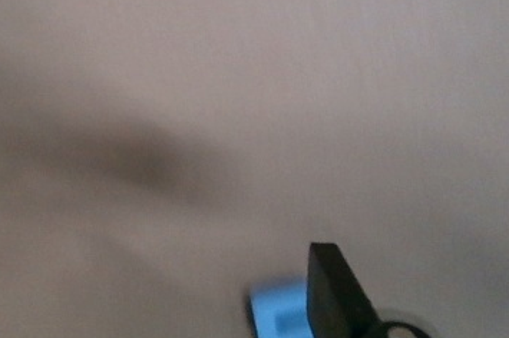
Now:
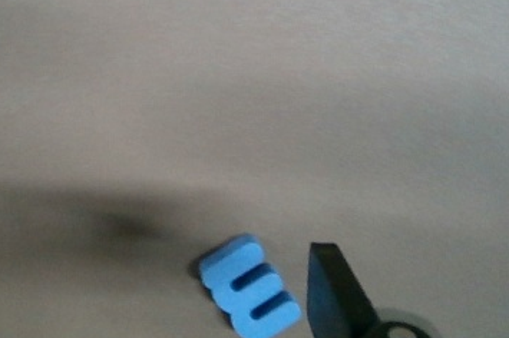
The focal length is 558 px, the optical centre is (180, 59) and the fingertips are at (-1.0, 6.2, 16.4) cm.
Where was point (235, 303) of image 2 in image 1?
out of view
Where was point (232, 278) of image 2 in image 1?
[280, 323]
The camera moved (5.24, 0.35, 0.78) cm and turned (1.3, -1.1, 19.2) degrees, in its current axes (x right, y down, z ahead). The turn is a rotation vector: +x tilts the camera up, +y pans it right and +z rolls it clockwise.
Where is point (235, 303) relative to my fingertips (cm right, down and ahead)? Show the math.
In image 1: out of view, so can't triangulate
Depth: about 19.3 cm
Right of the camera = (x - centre x) * depth / focal length = (235 - 180) * 19.3 / 558 = 1.9 cm
Down from the camera = (y - centre y) * depth / focal length = (303 - 59) * 19.3 / 558 = 8.4 cm
Offset = (right, down, depth) - fingertips = (1.9, 8.4, 19.3) - (-1.0, 6.2, 16.4) = (2.9, 2.2, 2.9) cm
Between the fingers? no
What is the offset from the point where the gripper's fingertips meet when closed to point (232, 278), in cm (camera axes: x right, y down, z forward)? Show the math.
In image 1: (280, 323)
Lens distortion: small
Without the rotation = (280, 323) rotated by (-1.3, 1.1, -19.2) degrees = (377, 289)
Parallax in x = 377 - 232 = 145 px
Pixels from centre = 377 - 180 = 197 px
Depth = (focal length * move right - pixels from centre * move ahead) / parallax = (558 * 5.24 - 197 * 0.78) / 145 = (2923.92 - 153.66) / 145 = 2770.26 / 145 = 19.1 cm
Right of the camera = (x - centre x) * depth / focal length = (232 - 180) * 19.1 / 558 = 1.8 cm
Down from the camera = (y - centre y) * depth / focal length = (278 - 59) * 19.1 / 558 = 7.5 cm
Offset = (right, down, depth) - fingertips = (1.8, 7.5, 19.1) - (-1.0, 6.2, 16.4) = (2.8, 1.3, 2.7) cm
Between the fingers? no
